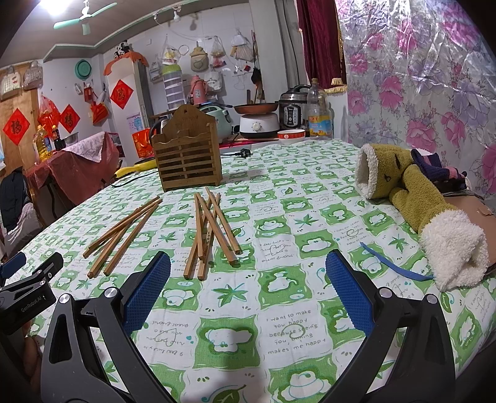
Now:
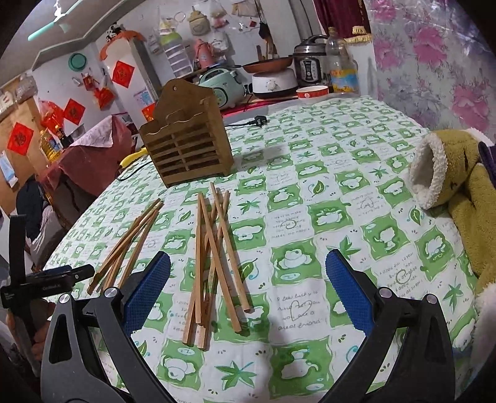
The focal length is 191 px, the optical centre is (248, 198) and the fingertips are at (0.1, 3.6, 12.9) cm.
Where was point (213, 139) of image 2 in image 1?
[211, 154]
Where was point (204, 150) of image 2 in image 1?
[202, 162]
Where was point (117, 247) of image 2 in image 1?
[117, 225]
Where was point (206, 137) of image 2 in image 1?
[207, 152]
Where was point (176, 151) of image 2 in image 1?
[180, 161]
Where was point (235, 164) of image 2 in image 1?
[224, 179]
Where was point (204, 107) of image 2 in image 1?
[209, 128]
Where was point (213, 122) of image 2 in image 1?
[213, 142]
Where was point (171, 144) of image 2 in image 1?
[177, 154]
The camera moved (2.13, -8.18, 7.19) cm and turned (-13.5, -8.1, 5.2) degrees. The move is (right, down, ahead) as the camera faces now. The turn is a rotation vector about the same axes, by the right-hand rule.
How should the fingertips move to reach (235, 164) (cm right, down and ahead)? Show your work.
Match in image 1: (224, 179)
Lens distortion: small
Without the rotation = (224, 179) rotated by (13.5, 8.1, -5.2) degrees = (247, 133)
Disparity in y = 133 - 164 = -31 px
Pixels from centre = 133 - 198 = -65 px
Depth = (focal length * move down - pixels from centre * move ahead) / disparity = (191 * (-8.18) - (-65) * 7.19) / (-31) = (-1562.38 - (-467.35)) / (-31) = -1095.03 / (-31) = 35.3 cm
Right of the camera ~ -2.3 cm
Down from the camera ~ -6.4 cm
Offset = (right, down, depth) - fingertips = (-2.3, -6.4, 35.3) - (0.1, 3.6, 12.9) = (-2.4, -10.0, 22.4) cm
Between the fingers? no
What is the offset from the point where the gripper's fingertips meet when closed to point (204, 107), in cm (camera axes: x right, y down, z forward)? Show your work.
Match in image 1: (209, 128)
Lens distortion: too large to triangulate
Estimated depth ~ 26.6 cm
Right of the camera ~ -6.7 cm
Down from the camera ~ -14.1 cm
Offset = (right, down, depth) - fingertips = (-6.7, -14.1, 26.6) - (0.1, 3.6, 12.9) = (-6.8, -17.7, 13.7) cm
Between the fingers? no
